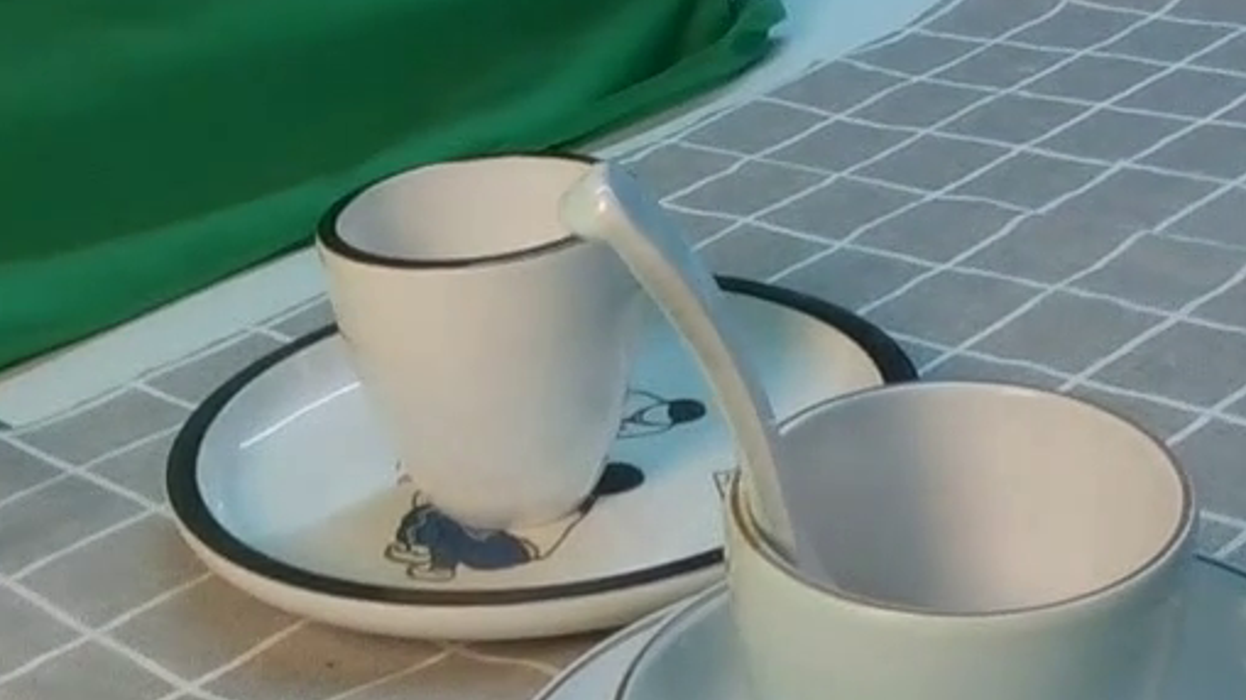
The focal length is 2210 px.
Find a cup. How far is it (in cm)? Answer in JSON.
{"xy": [476, 297], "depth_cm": 49.2}
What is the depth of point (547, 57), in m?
0.82
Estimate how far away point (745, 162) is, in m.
0.78
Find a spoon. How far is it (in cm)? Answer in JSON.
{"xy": [608, 206], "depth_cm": 33.9}
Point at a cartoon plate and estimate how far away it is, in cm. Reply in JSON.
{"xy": [314, 525], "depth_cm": 55.5}
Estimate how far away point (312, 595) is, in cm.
49.5
